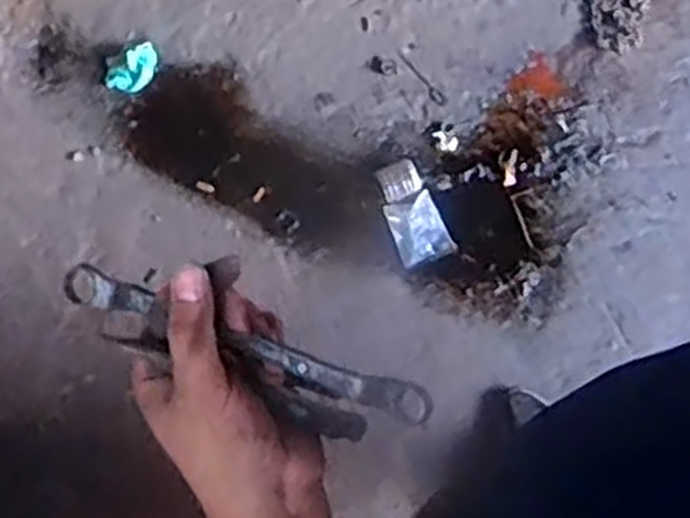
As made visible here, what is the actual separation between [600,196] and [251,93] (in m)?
0.67

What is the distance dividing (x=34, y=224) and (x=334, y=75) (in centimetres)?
62.4

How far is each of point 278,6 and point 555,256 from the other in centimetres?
72.0

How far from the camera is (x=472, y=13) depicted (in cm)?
180.4

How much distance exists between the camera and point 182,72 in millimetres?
1773

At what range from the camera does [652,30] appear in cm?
178.0

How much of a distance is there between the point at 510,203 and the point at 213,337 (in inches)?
51.61

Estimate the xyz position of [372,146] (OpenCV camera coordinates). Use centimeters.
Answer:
(5.2, -20.9, 173.0)

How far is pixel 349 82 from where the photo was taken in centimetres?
176.8

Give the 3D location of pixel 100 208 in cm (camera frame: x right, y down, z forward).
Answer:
(-45.3, -9.3, 172.4)

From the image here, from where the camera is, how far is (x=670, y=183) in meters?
1.70

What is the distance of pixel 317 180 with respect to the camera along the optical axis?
172.3cm

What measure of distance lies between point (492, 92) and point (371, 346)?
53.5 cm

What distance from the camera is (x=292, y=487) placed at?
482 mm

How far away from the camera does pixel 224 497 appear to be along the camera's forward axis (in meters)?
0.47

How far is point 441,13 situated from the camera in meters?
1.80

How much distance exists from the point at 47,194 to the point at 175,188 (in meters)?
0.24

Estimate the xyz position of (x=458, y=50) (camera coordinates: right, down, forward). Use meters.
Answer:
(0.218, -0.401, 1.789)
